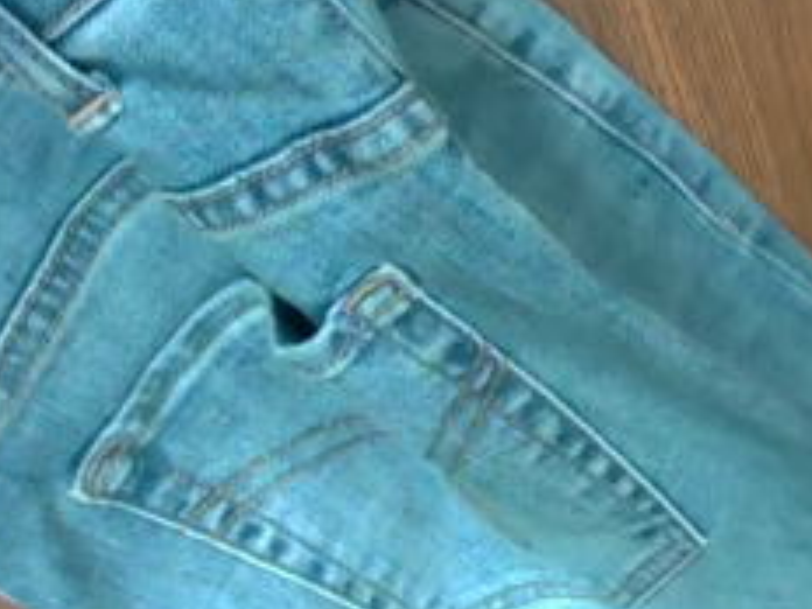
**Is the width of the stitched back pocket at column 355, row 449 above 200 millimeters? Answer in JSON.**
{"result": false}

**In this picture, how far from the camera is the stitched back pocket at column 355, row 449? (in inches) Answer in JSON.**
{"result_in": 12.1}

